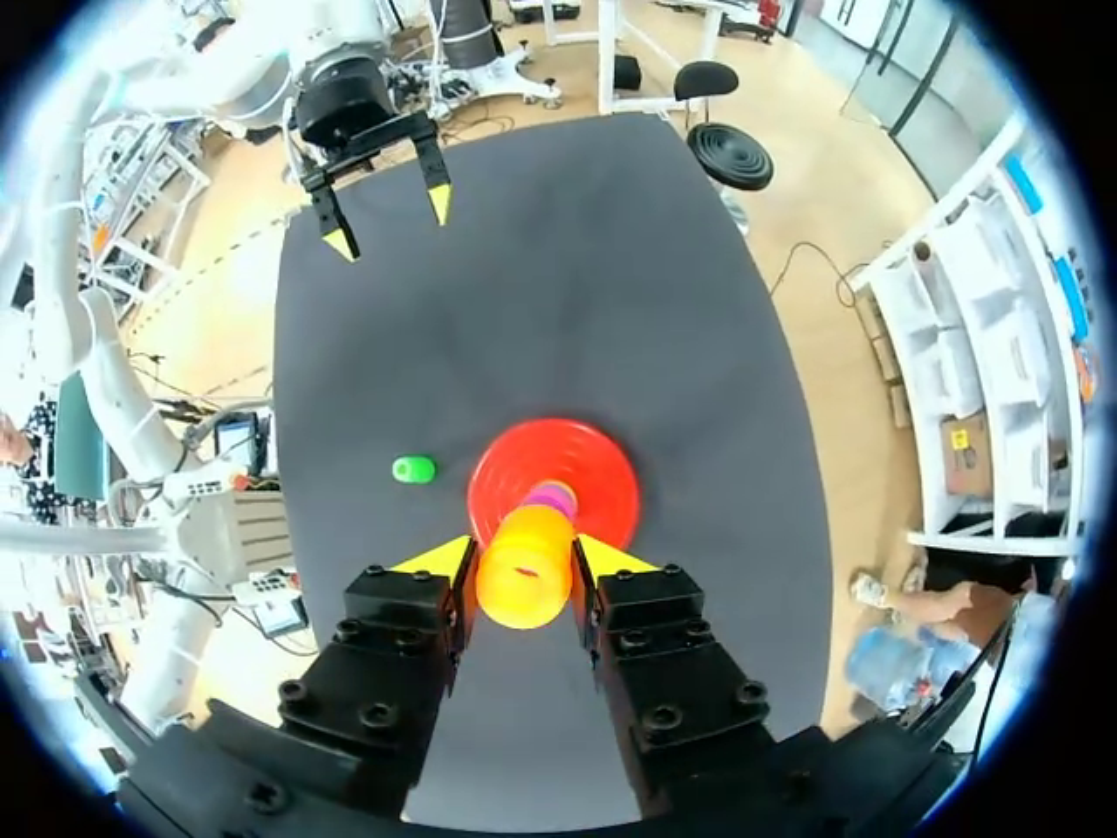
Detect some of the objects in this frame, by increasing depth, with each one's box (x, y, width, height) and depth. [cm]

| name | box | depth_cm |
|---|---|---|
| red plate | [468, 419, 171, 131] | 34.8 |
| green plastic cup | [393, 456, 43, 28] | 34.9 |
| black round stool | [674, 61, 101, 173] | 86.0 |

